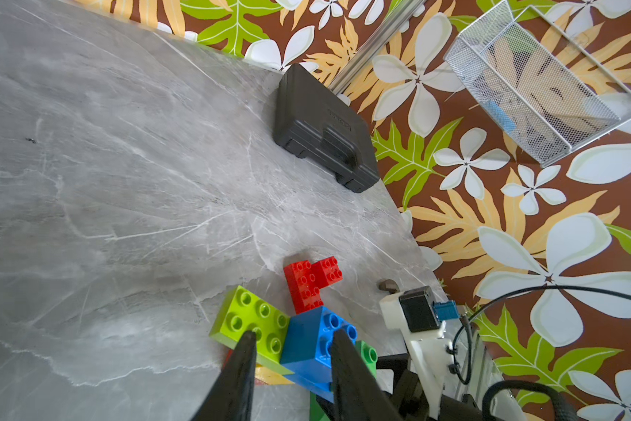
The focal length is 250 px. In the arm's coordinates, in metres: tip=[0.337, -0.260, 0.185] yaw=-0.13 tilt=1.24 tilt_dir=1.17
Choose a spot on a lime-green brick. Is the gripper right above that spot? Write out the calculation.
Lime-green brick: pixel (245, 313)
Spot straight below the gripper: (166, 382)
Error right in the image ~ 0.015 m
Error up in the image ~ 0.031 m
Image right, in the arm's axes = (cos(yaw), sin(yaw)) = (cos(-0.13), sin(-0.13)) = (0.992, -0.130)
Image up, in the arm's axes = (-sin(yaw), cos(yaw)) = (0.130, 0.992)
Move = error right * image right + error up * image up = 0.015 * (0.992, -0.130) + 0.031 * (0.130, 0.992) = (0.019, 0.029) m
New position = tip + move = (0.337, -0.260) + (0.019, 0.029) = (0.356, -0.231) m
Length of the move = sqrt(0.019**2 + 0.029**2) = 0.035 m
Lined up (within 0.02 m)? 0.035 >= 0.02, so no
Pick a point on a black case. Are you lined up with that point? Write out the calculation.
Black case: pixel (320, 131)
Spot straight below the gripper: (166, 382)
Error right in the image ~ 0.131 m
Error up in the image ~ 0.342 m
Image right, in the arm's axes = (cos(yaw), sin(yaw)) = (cos(-0.13), sin(-0.13)) = (0.992, -0.130)
Image up, in the arm's axes = (-sin(yaw), cos(yaw)) = (0.130, 0.992)
Move = error right * image right + error up * image up = 0.131 * (0.992, -0.130) + 0.342 * (0.130, 0.992) = (0.174, 0.322) m
New position = tip + move = (0.337, -0.260) + (0.174, 0.322) = (0.511, 0.062) m
Length of the move = sqrt(0.174**2 + 0.322**2) = 0.366 m
Lined up (within 0.02 m)? 0.366 >= 0.02, so no
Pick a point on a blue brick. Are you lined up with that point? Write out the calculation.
Blue brick: pixel (306, 358)
Spot straight below the gripper: (166, 382)
Error right in the image ~ 0.047 m
Error up in the image ~ 0.006 m
Image right, in the arm's axes = (cos(yaw), sin(yaw)) = (cos(-0.13), sin(-0.13)) = (0.992, -0.130)
Image up, in the arm's axes = (-sin(yaw), cos(yaw)) = (0.130, 0.992)
Move = error right * image right + error up * image up = 0.047 * (0.992, -0.130) + 0.006 * (0.130, 0.992) = (0.047, 0.000) m
New position = tip + move = (0.337, -0.260) + (0.047, 0.000) = (0.384, -0.260) m
Length of the move = sqrt(0.047**2 + 0.000**2) = 0.047 m
Lined up (within 0.02 m)? 0.047 >= 0.02, so no
